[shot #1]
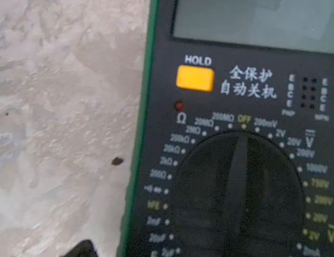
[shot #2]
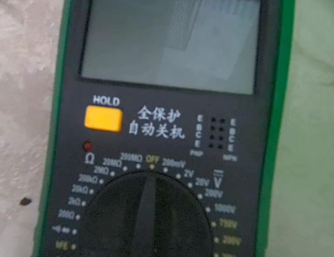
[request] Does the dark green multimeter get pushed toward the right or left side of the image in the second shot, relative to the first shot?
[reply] left
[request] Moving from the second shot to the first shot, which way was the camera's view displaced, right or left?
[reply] left
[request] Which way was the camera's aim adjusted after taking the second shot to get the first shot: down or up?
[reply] down
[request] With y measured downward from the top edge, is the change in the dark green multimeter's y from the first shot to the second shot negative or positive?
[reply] positive
